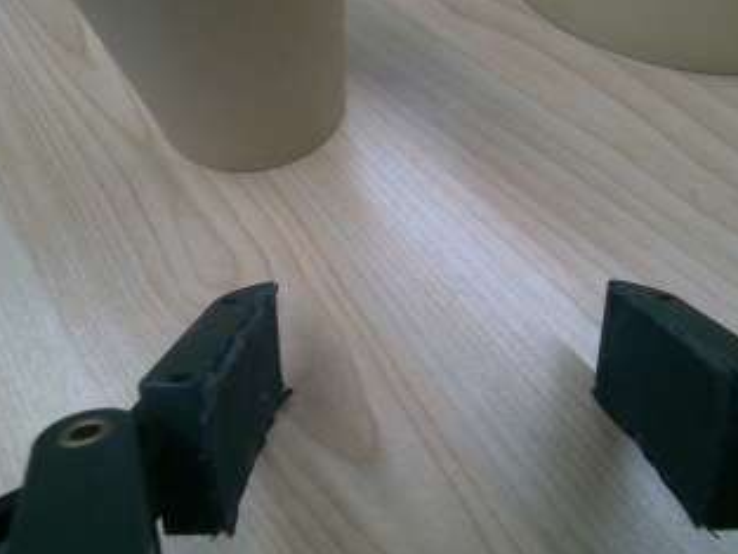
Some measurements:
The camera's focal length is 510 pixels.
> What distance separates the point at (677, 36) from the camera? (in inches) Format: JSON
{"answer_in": 5.7}
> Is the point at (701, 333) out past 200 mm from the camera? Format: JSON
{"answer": false}
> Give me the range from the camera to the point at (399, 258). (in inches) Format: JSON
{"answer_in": 4.8}
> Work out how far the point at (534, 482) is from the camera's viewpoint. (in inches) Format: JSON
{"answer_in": 3.7}
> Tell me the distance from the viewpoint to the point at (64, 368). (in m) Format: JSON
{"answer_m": 0.111}
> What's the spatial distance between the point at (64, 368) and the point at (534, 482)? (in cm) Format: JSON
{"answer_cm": 9.9}
